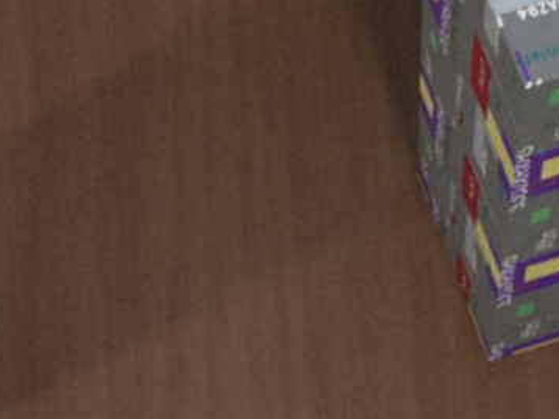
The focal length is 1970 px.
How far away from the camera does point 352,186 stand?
1.985 feet

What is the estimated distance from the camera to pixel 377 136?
0.612 metres

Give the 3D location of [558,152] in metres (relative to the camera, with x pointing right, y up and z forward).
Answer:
(0.065, 0.013, 0.460)

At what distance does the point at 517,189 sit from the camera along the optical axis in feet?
1.550

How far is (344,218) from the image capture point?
601 mm

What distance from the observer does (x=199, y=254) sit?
598 mm

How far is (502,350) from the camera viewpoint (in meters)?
0.573

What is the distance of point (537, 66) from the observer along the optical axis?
42.6 centimetres

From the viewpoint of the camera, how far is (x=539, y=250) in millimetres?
512

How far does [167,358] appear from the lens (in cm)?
58.5

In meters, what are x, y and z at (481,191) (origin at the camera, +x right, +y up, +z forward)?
(0.052, 0.005, 0.510)
